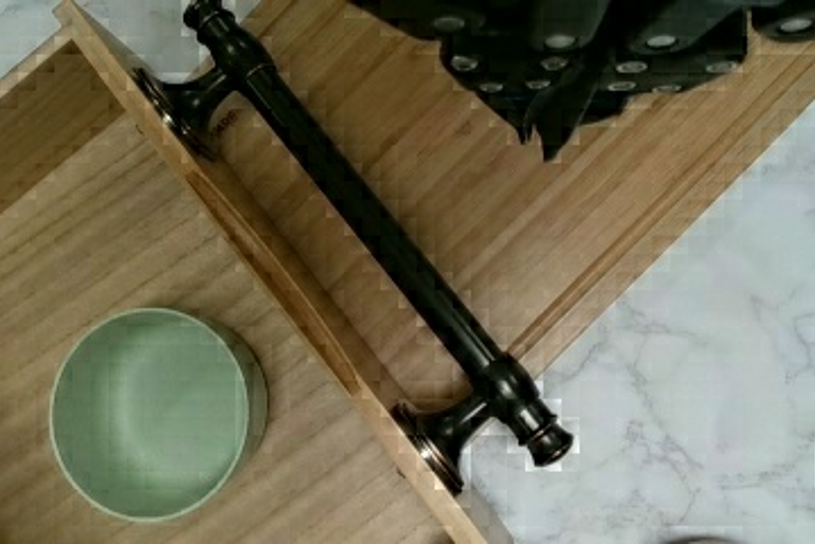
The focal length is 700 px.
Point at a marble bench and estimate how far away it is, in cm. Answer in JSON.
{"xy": [725, 375], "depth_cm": 42.9}
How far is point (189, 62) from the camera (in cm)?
46.7
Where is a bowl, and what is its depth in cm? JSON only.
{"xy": [152, 413], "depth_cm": 42.4}
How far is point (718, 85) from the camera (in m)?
0.438
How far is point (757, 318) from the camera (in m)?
0.431
